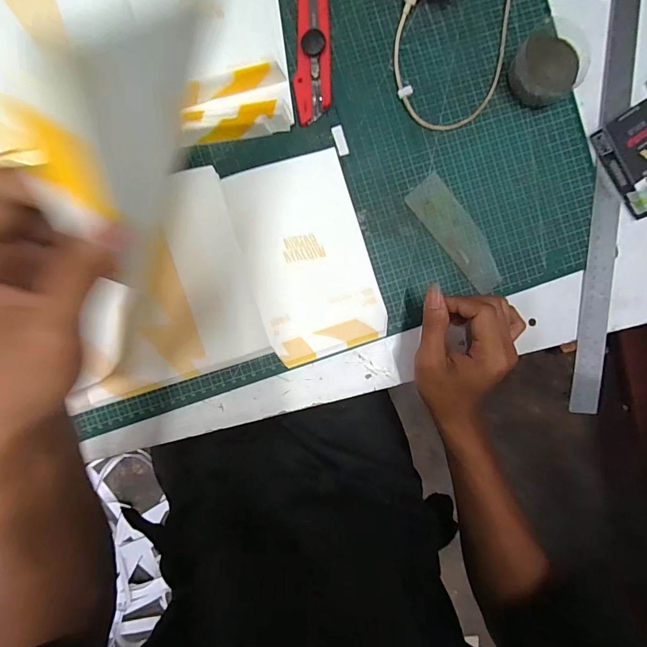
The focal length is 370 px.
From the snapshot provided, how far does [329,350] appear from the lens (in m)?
0.36

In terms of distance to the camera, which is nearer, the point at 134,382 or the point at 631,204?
the point at 134,382

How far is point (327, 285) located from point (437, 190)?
144mm

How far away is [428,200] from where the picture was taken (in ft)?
1.18

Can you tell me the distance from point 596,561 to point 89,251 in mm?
1509

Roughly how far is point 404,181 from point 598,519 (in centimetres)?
124.2

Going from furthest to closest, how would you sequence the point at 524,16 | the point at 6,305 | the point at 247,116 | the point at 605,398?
the point at 605,398 → the point at 524,16 → the point at 247,116 → the point at 6,305

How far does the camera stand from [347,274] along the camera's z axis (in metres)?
0.35

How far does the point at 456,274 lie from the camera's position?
36.3cm

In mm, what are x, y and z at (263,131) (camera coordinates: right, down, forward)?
(-56, -177, 339)

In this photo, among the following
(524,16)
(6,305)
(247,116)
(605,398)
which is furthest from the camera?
(605,398)

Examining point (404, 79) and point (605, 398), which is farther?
point (605, 398)

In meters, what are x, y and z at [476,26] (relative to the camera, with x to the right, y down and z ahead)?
(0.150, -0.292, 0.362)

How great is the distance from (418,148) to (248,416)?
1.012 ft

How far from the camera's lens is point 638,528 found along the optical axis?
994mm

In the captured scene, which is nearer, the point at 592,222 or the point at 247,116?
the point at 247,116

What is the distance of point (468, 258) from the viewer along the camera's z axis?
0.36m

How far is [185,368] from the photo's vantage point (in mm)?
340

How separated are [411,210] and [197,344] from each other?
0.794 ft

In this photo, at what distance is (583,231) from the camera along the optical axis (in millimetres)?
374

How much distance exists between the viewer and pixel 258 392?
356 mm

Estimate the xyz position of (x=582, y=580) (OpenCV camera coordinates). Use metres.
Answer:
(0.803, 0.797, 1.141)

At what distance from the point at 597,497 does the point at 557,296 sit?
3.423 feet
